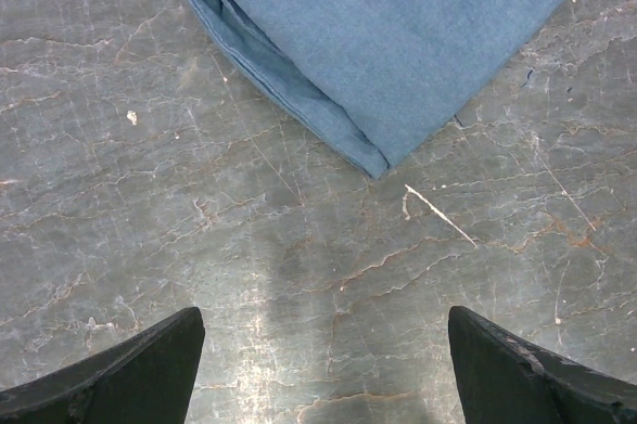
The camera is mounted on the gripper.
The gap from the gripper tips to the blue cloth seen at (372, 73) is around 18.9 cm.
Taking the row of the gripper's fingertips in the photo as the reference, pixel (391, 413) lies below it.
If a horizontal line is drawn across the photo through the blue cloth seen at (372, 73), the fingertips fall below it.
